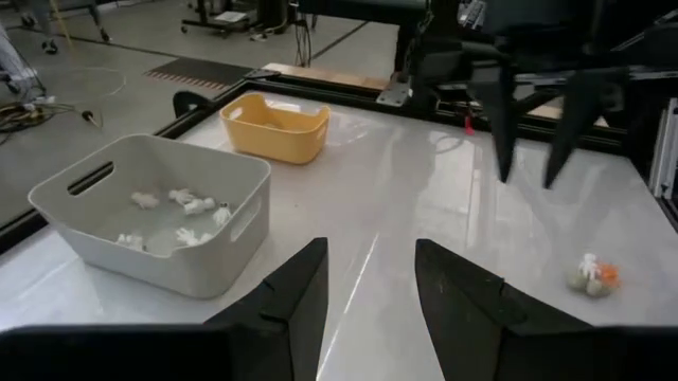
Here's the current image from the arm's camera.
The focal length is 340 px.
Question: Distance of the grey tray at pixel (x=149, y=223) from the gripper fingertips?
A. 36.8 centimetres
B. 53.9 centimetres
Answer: A

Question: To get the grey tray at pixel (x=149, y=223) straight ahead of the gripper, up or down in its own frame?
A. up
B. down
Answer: B

